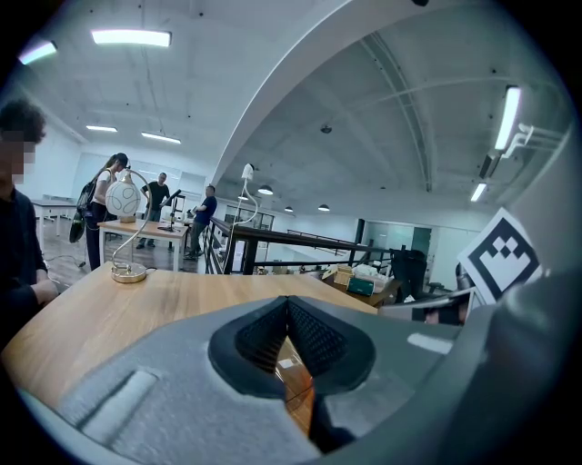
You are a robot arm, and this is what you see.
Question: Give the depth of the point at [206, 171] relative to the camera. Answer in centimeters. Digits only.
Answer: 414.9

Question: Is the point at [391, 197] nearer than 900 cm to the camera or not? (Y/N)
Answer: Y

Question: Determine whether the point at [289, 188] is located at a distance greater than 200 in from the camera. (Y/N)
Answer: Y

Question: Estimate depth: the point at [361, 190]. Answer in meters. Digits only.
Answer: 5.312

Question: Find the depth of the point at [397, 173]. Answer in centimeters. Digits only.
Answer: 361.0

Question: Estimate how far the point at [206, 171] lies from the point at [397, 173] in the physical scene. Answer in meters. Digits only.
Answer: 6.406

